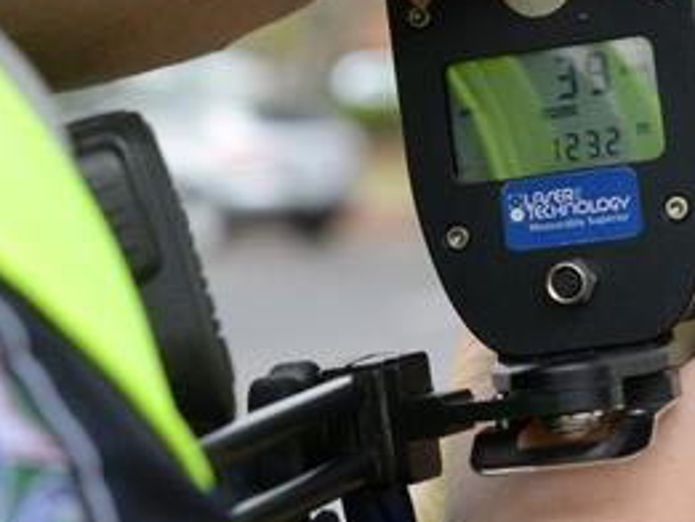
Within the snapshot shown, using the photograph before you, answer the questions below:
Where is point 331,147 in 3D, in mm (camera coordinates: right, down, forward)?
(-126, -891, 18061)

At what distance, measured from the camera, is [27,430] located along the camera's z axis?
636 millimetres

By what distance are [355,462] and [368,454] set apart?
0.02 meters

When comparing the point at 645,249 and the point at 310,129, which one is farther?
the point at 310,129

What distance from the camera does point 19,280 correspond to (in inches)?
25.5

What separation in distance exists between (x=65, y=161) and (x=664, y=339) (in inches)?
18.5

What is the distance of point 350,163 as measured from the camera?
723 inches

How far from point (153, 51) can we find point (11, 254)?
0.32 m

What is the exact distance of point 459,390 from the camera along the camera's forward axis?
3.85 ft

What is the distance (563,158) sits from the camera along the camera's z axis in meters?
1.10

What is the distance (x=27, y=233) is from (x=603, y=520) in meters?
0.41

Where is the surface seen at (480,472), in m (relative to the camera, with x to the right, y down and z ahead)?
(0.06, 0.10, 1.09)

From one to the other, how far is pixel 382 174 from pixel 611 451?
21879mm

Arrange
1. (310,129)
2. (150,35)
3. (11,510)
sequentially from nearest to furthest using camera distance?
(11,510), (150,35), (310,129)

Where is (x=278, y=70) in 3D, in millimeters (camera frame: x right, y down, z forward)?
(-719, -1977, 23818)

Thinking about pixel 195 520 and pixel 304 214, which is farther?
pixel 304 214

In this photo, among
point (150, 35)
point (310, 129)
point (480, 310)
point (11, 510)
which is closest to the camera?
point (11, 510)

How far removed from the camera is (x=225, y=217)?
1782 centimetres

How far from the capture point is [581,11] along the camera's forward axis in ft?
3.56

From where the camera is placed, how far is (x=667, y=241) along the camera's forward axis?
108cm

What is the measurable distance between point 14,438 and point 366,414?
1.68ft

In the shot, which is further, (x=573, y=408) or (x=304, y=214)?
(x=304, y=214)

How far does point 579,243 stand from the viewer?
110 cm
